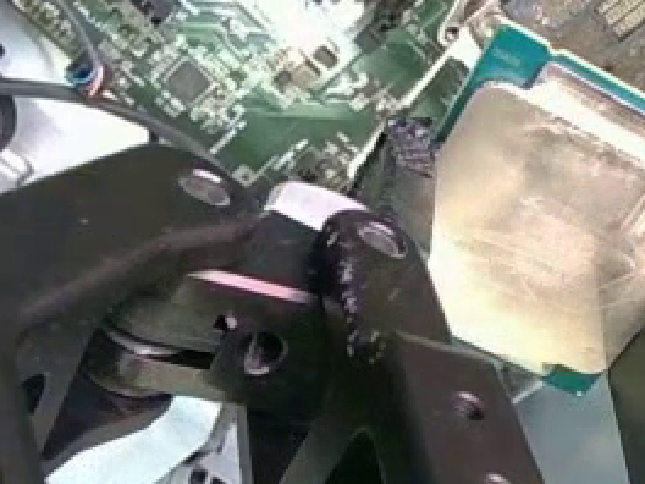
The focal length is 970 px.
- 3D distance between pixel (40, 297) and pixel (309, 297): 0.035 m
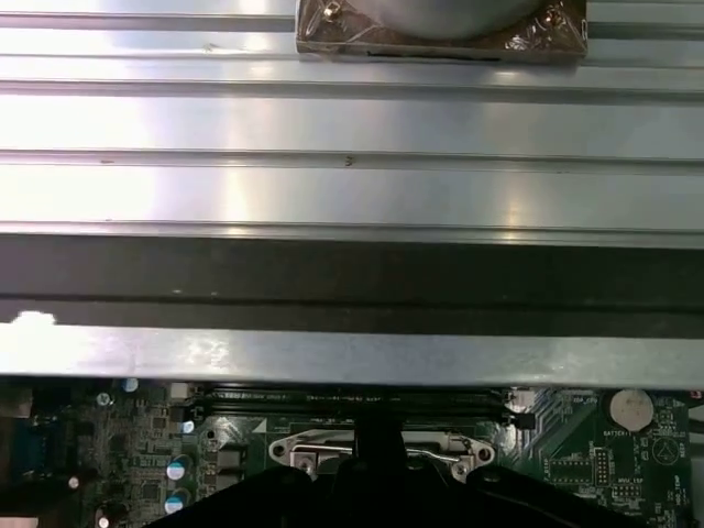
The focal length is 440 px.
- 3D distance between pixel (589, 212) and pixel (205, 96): 0.220 m
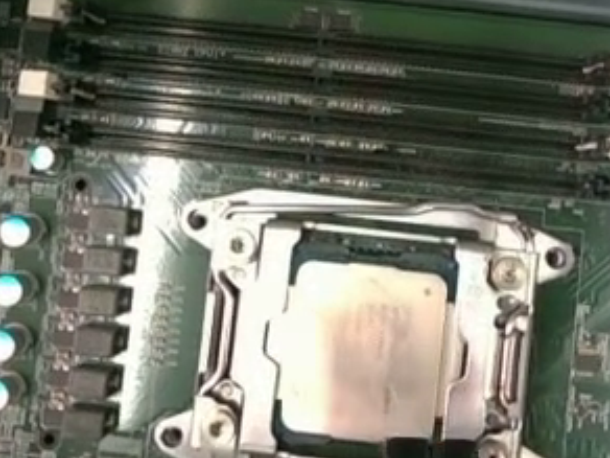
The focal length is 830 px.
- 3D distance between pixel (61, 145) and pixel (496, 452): 0.135 m
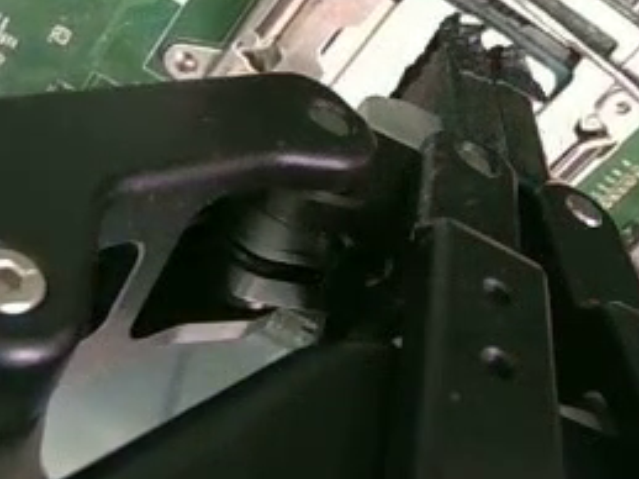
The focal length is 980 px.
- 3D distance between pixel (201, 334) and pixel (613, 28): 0.129 m
